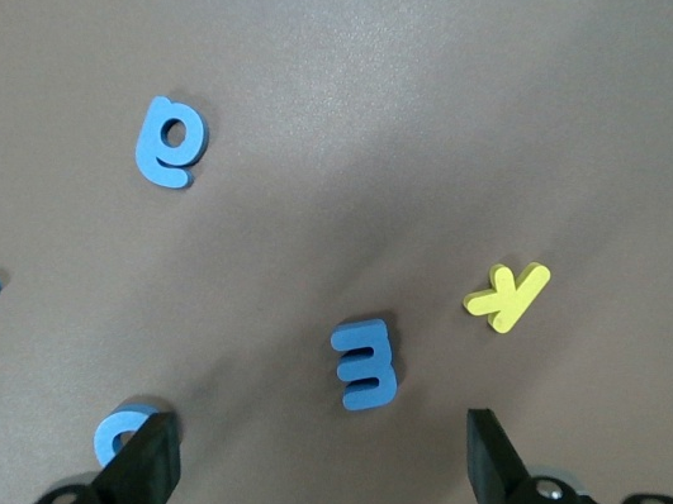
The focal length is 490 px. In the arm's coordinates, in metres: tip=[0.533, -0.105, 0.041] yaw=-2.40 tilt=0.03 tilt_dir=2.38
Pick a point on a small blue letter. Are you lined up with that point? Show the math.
Small blue letter: at (160, 161)
Going straight down, the gripper lands at: (330, 361)
Gap right in the picture ≈ -0.065 m
Gap up in the picture ≈ 0.086 m
Picture right, in the arm's axes = (cos(yaw), sin(yaw)) = (cos(-2.40), sin(-2.40)) = (-0.737, -0.675)
Picture up, in the arm's axes = (-sin(yaw), cos(yaw)) = (0.675, -0.737)
Move = gap right × picture right + gap up × picture up = -0.065 × (-0.737, -0.675) + 0.086 × (0.675, -0.737) = (0.106, -0.020) m
New position = tip + move = (0.533, -0.105) + (0.106, -0.020) = (0.639, -0.125) m
Distance to move = √(0.106² + (-0.020)²) = 0.108 m
Lined up (within 0.02 m)? 0.108 ≥ 0.02, so no
